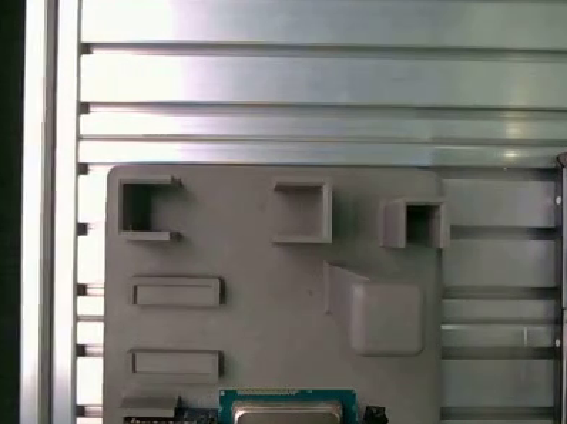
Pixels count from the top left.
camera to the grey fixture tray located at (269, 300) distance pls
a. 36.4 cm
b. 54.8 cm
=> a. 36.4 cm
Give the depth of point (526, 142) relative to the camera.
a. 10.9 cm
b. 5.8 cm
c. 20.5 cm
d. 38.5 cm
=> d. 38.5 cm
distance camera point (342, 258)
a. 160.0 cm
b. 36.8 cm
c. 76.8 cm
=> b. 36.8 cm
